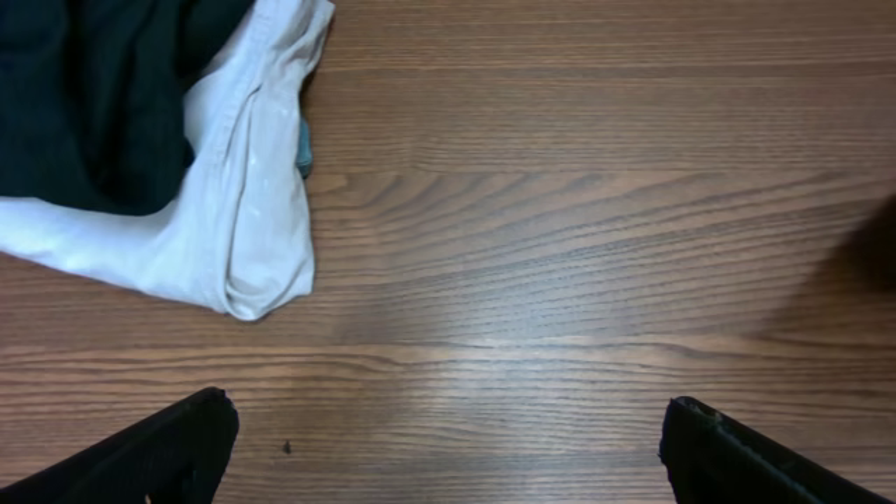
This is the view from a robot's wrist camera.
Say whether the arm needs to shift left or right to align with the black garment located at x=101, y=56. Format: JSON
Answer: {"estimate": "left"}
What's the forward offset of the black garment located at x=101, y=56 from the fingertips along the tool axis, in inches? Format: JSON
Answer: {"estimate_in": 6.7}
